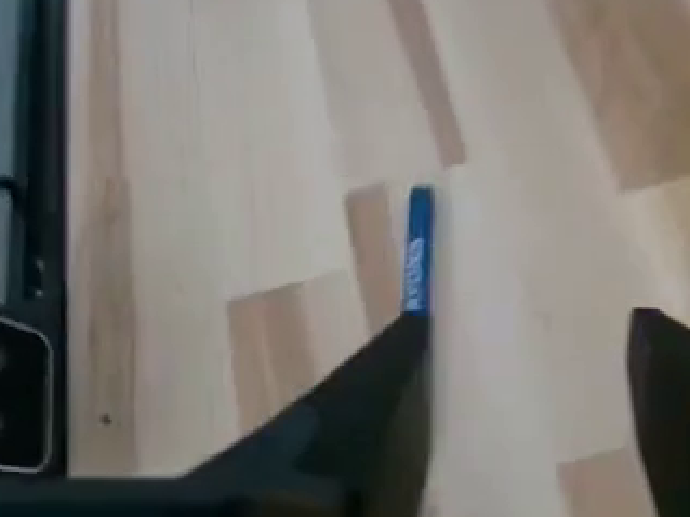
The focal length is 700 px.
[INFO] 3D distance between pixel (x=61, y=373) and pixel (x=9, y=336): 0.025 m
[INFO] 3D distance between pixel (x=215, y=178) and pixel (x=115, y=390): 0.076 m
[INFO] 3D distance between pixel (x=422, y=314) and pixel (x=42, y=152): 0.162 m
